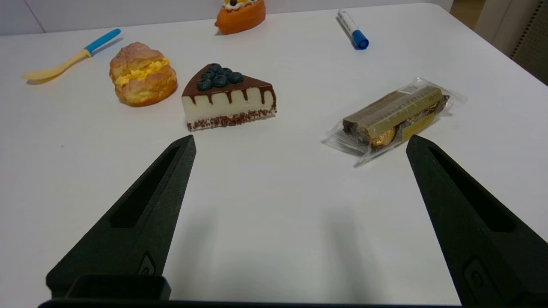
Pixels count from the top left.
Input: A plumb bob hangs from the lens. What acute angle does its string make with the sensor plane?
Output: 44°
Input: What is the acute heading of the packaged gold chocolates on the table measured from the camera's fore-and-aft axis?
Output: 64°
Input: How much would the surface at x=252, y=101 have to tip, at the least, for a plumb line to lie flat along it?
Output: 0°
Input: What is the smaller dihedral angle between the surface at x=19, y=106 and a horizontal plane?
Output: 0°
